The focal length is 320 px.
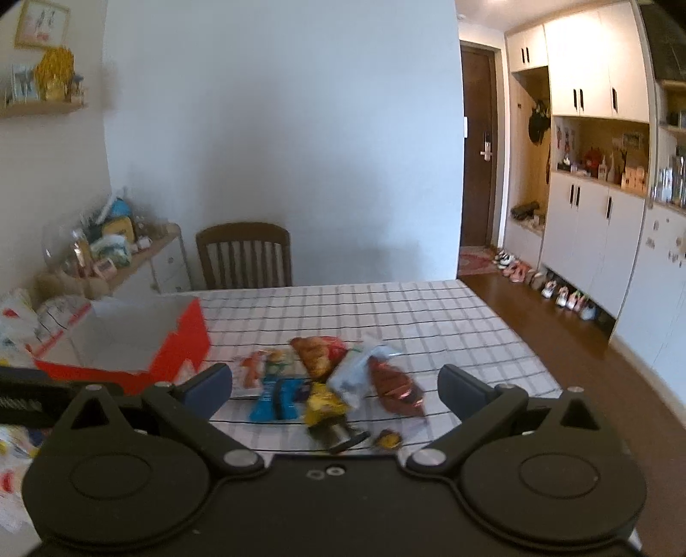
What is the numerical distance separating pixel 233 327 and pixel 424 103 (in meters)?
1.110

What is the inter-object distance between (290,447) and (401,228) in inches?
44.43

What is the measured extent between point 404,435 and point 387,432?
0.036 m

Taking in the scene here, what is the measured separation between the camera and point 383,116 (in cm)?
111.4

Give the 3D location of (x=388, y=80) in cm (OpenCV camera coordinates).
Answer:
(20.6, -83.2, 104.7)

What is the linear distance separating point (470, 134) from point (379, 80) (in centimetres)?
193.3

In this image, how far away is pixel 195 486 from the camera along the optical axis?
0.045m

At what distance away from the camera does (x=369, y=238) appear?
4.399 feet

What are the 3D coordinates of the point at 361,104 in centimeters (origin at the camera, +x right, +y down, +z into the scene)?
(9.9, -73.0, 109.0)

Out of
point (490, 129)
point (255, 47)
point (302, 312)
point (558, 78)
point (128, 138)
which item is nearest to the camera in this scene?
point (302, 312)

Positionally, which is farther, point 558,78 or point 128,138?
point 558,78

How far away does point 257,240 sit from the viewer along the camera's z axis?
1249 millimetres

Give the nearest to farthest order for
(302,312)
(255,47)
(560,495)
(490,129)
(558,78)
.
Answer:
(560,495) < (302,312) < (255,47) < (558,78) < (490,129)

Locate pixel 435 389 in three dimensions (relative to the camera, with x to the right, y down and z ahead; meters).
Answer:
(0.144, 0.142, 0.435)

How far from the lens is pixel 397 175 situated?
1.226 metres

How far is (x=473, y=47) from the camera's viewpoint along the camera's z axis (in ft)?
6.984

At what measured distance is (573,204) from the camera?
174.0cm

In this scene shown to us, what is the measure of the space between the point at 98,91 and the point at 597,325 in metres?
3.203

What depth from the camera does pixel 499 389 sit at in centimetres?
8.4

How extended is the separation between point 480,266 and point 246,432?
2.653 metres

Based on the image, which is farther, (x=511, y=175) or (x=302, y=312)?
(x=511, y=175)

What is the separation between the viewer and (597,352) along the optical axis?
4.795 ft

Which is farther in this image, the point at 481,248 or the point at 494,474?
the point at 481,248
